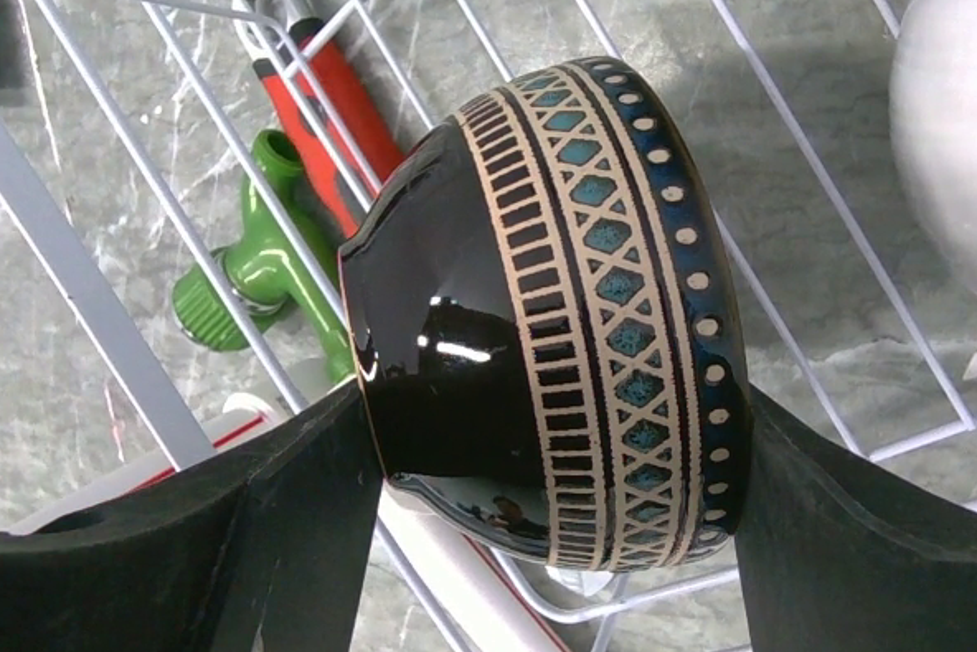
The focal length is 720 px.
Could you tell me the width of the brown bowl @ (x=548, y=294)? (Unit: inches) Around 2.6 in, I'd say.
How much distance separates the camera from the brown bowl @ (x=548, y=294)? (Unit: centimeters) Close to 10.9 cm.
